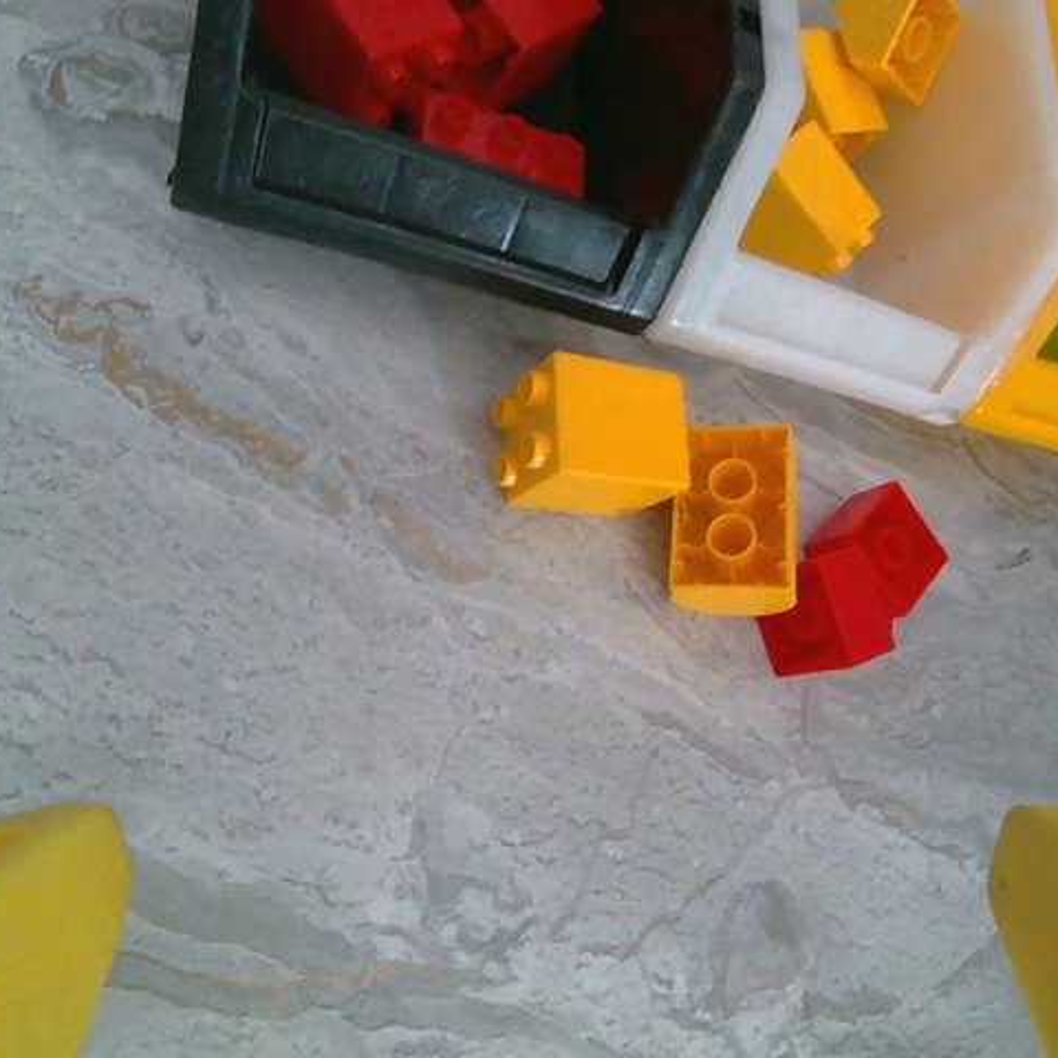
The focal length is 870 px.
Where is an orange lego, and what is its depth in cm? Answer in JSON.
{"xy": [735, 523], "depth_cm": 23.6}
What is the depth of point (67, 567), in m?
0.180
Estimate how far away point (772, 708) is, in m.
0.257
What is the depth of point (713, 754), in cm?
24.4
